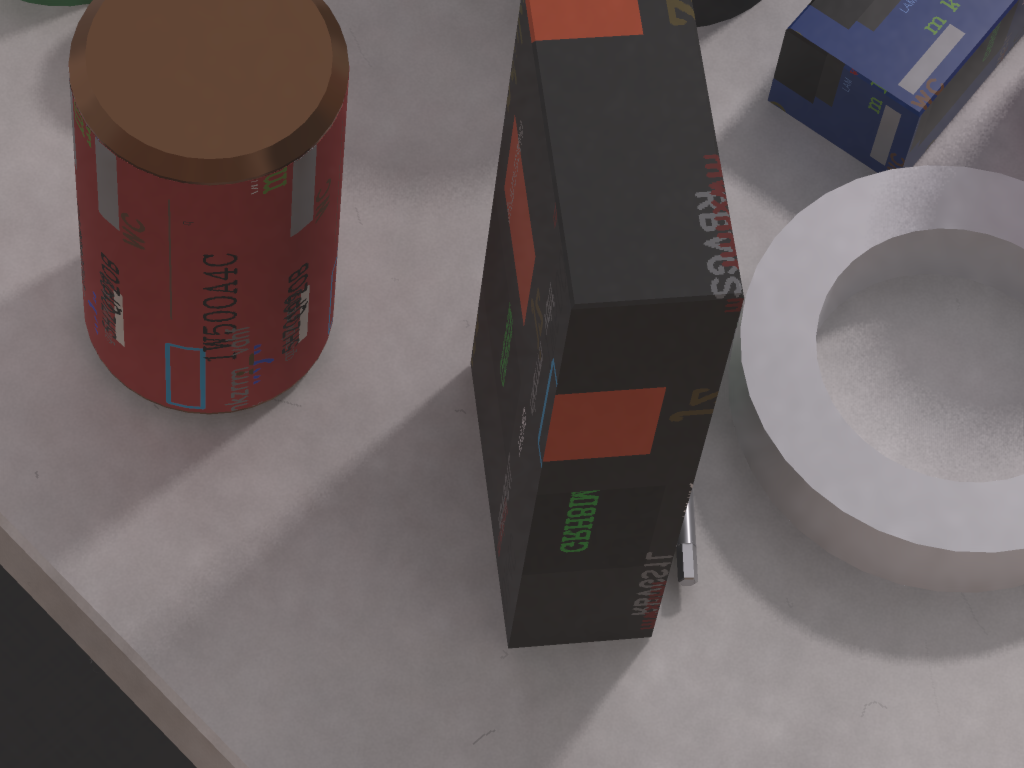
Depth to the box seen at (600, 314), please. Roughly is fine. Tell me briefly. -> The camera sees the box seen at (600, 314) at a depth of 72 cm.
Depth to the can seen at (208, 193), please. Roughly is fine. Tell me briefly. -> The camera sees the can seen at (208, 193) at a depth of 80 cm.
Depth to pixel (1011, 229), please. Roughly is fine. Tell me briefly. -> The camera sees pixel (1011, 229) at a depth of 92 cm.
Depth to pixel (618, 752), please. Roughly is fine. Tell me briefly. -> The camera sees pixel (618, 752) at a depth of 86 cm.
Depth to pixel (854, 58), please. Roughly is fine. Tell me briefly. -> The camera sees pixel (854, 58) at a depth of 92 cm.
Depth to pixel (580, 509), please. Roughly is fine. Tell me briefly. -> The camera sees pixel (580, 509) at a depth of 81 cm.
